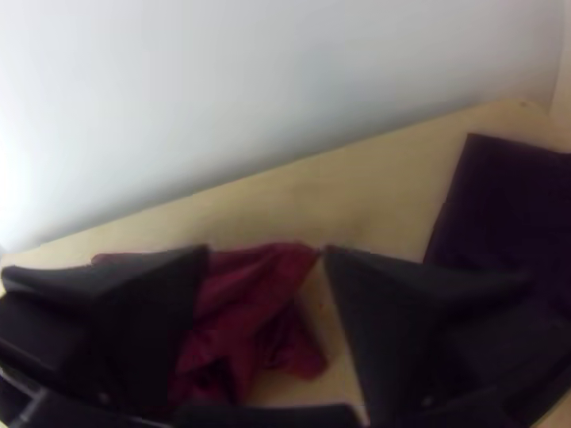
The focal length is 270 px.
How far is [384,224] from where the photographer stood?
8.36 inches

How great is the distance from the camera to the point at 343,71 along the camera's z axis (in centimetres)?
31.5

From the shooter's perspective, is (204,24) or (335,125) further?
(335,125)

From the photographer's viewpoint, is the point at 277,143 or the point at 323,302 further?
the point at 277,143

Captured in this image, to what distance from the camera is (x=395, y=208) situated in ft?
0.708

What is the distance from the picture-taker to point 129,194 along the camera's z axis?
1.514ft

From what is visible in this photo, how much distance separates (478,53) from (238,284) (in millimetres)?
454

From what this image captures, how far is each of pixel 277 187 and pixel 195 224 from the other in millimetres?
96

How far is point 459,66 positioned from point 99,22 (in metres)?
0.510

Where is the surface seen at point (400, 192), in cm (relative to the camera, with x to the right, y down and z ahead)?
(10.0, -1.6, 22.2)

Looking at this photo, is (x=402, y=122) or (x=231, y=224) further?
(x=402, y=122)

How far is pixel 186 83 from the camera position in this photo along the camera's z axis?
0.307 m

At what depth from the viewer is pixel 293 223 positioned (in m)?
0.242

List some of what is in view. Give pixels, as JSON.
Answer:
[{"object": "dark cloth", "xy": [514, 198]}]

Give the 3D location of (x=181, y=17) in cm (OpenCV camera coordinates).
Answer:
(-11.8, -22.2, 23.4)

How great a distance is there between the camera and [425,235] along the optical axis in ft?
0.637

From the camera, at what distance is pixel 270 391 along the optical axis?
0.548 ft
